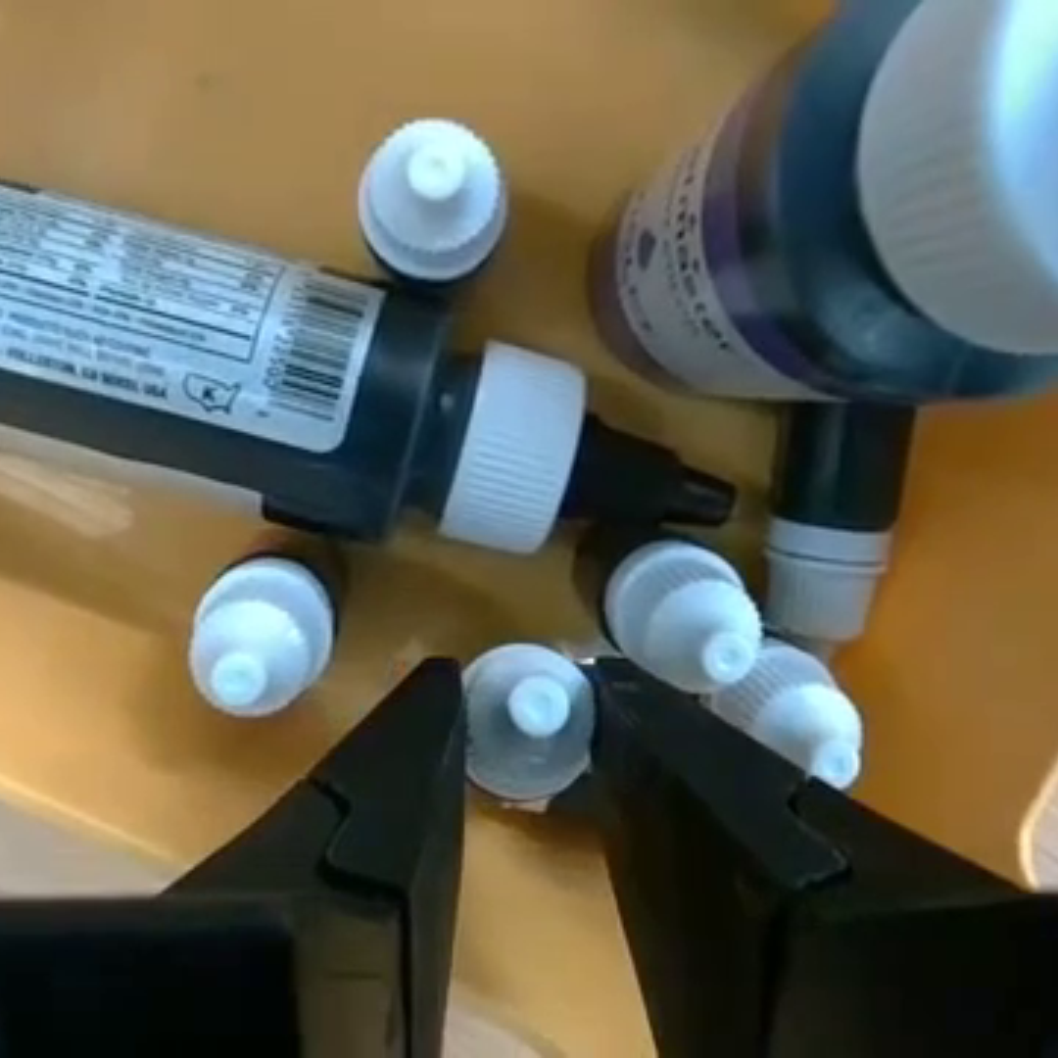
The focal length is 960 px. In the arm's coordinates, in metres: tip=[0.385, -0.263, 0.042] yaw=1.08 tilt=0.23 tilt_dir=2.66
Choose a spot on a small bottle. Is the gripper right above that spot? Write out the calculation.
Small bottle: at (524, 706)
Going straight down, the gripper lands at: (536, 693)
Gap right in the image: about -0.003 m
Gap up in the image: about 0.001 m
Image right, in the arm's axes = (cos(yaw), sin(yaw)) = (cos(1.08), sin(1.08)) = (0.471, 0.882)
Image up, in the arm's axes = (-sin(yaw), cos(yaw)) = (-0.882, 0.471)
Move = gap right * image right + gap up * image up = -0.003 * (0.471, 0.882) + 0.001 * (-0.882, 0.471) = (-0.002, -0.002) m
Goal = tip + move = (0.385, -0.263) + (-0.002, -0.002) = (0.383, -0.265) m
Distance to move = sqrt((-0.002)^2 + (-0.002)^2) = 0.003 m
Lined up (within 0.02 m)? 0.003 < 0.02, so yes
